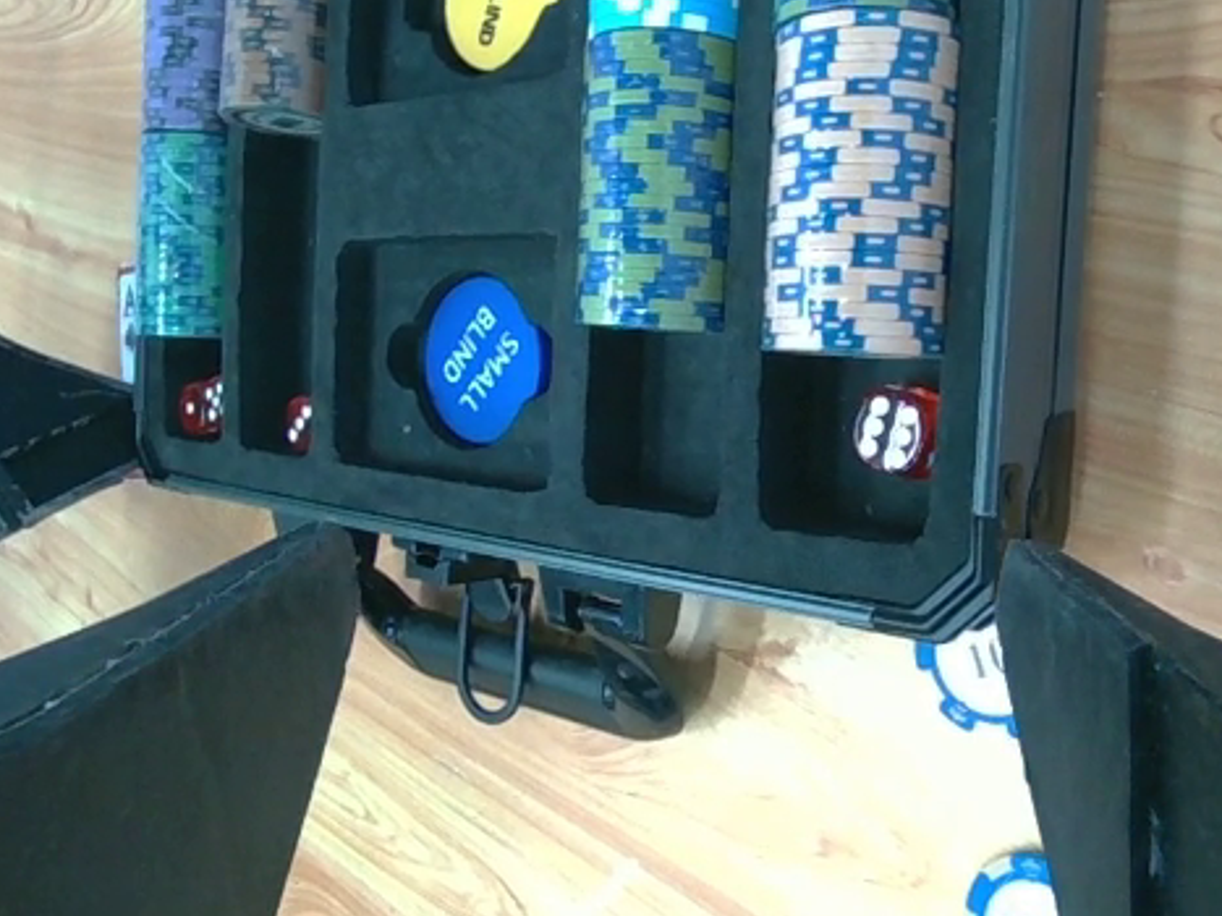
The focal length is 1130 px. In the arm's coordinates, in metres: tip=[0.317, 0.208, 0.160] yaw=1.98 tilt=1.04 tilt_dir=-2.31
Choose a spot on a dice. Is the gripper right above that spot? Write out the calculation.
Dice: at (893, 435)
Spot straight below the gripper: (957, 516)
Error right in the picture ≈ -0.016 m
Error up in the picture ≈ 0.016 m
Picture right, in the arm's axes = (cos(yaw), sin(yaw)) = (cos(1.98), sin(1.98)) = (-0.398, 0.917)
Picture up, in the arm's axes = (-sin(yaw), cos(yaw)) = (-0.917, -0.398)
Move = error right × picture right + error up × picture up = -0.016 × (-0.398, 0.917) + 0.016 × (-0.917, -0.398) = (-0.008, -0.021) m
Target = tip + move = (0.317, 0.208) + (-0.008, -0.021) = (0.309, 0.187) m
Distance to move = √((-0.008)² + (-0.021)²) = 0.022 m
Lined up (within 0.02 m)? 0.022 ≥ 0.02, so no
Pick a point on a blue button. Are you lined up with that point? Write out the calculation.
Blue button: at (485, 357)
Spot straight below the gripper: (957, 516)
Error right in the picture ≈ -0.150 m
Error up in the picture ≈ 0.040 m
Picture right, in the arm's axes = (cos(yaw), sin(yaw)) = (cos(1.98), sin(1.98)) = (-0.398, 0.917)
Picture up, in the arm's axes = (-sin(yaw), cos(yaw)) = (-0.917, -0.398)
Move = error right × picture right + error up × picture up = -0.150 × (-0.398, 0.917) + 0.040 × (-0.917, -0.398) = (0.023, -0.153) m
Target = tip + move = (0.317, 0.208) + (0.023, -0.153) = (0.340, 0.055) m
Distance to move = √(0.023² + (-0.153)²) = 0.155 m
Lined up (within 0.02 m)? 0.155 ≥ 0.02, so no
